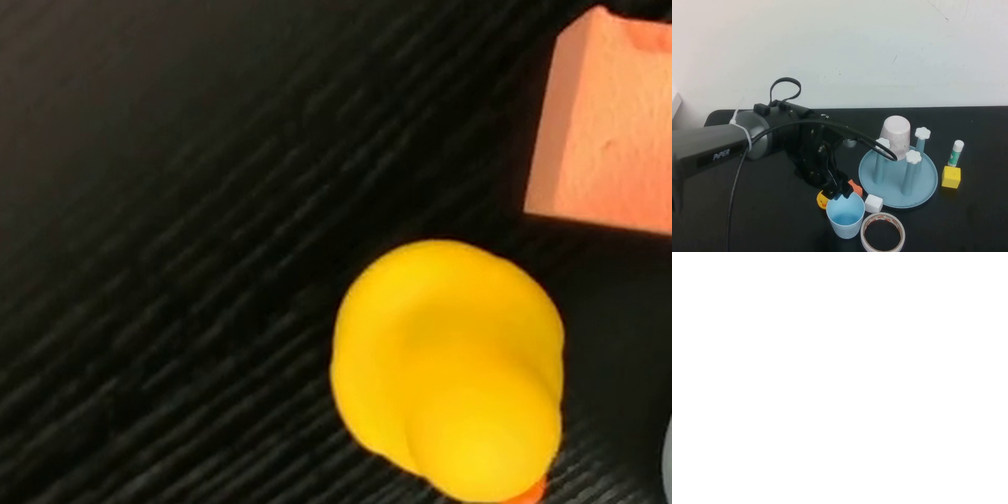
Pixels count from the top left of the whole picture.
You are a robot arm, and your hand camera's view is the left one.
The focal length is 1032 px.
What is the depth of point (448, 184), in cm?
22.6
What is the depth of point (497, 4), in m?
0.22
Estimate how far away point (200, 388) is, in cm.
22.9
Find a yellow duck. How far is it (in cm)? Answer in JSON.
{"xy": [448, 370], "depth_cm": 18.4}
